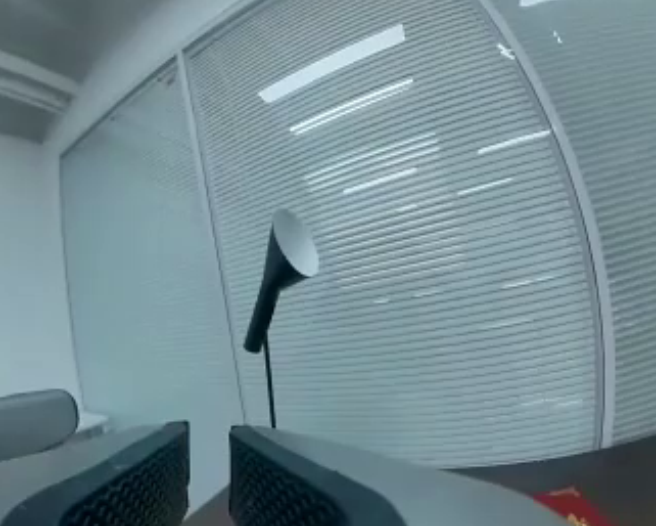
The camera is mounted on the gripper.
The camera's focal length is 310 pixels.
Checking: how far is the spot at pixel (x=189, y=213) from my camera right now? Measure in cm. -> 104.8 centimeters
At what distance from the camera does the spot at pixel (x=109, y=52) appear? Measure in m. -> 1.197 meters
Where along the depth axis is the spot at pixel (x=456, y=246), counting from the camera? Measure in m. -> 0.806 meters
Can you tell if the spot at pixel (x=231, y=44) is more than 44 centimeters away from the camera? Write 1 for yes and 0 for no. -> 1
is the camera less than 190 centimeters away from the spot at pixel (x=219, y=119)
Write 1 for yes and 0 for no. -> 1
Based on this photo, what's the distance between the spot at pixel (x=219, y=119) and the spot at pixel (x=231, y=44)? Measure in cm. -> 31.9 centimeters
